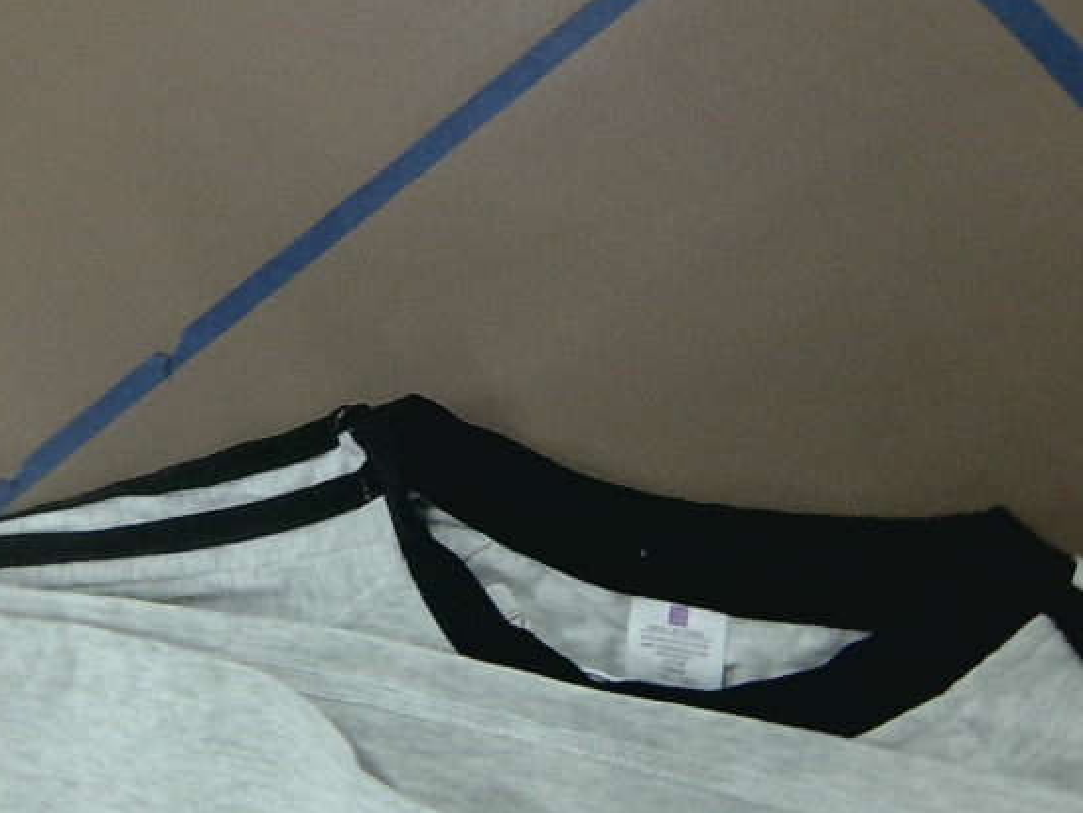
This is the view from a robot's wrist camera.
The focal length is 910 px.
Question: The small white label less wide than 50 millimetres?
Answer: Yes.

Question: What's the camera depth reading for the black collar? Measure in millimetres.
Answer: 256

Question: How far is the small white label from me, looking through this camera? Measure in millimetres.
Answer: 251

